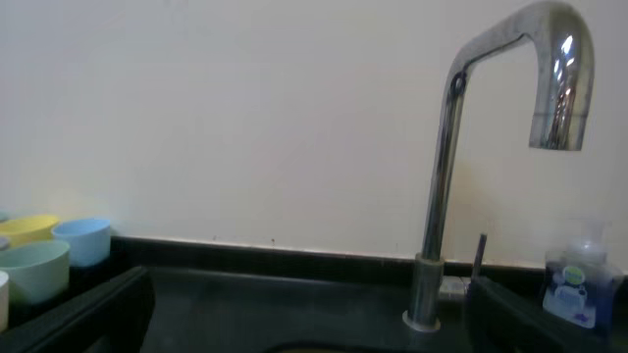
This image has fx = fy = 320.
- What distance separates pixel (174,16) from the camera? Tell me briefly.
- Pixel (174,16) appears at a camera distance of 47.7 centimeters.
- Pixel (610,145) is how far from the camera? Use a full sentence.
- From where the picture was taken, pixel (610,145) is about 47.6 centimeters away.
- Give me the depth of pixel (249,243). Tell me briefly.
- The camera is separated from pixel (249,243) by 54.5 centimeters.
- I'm checking: pixel (69,61) further than 23 centimeters from the camera?
- Yes
- Find the difference in distance from the camera, pixel (472,216) versus pixel (311,316). Use a full sentence.
- Measured from the camera, pixel (472,216) sits behind pixel (311,316) by 7.4 centimeters.
- Estimate how far pixel (69,61) lies from pixel (98,75) in the physical scene. Tell me briefly.
- From pixel (98,75) to pixel (69,61) it is 5.0 centimeters.
- How far does pixel (98,75) lie from the point of view of this shot? Use a full sentence.
- The distance from the camera to pixel (98,75) comes out to 50.4 centimeters.
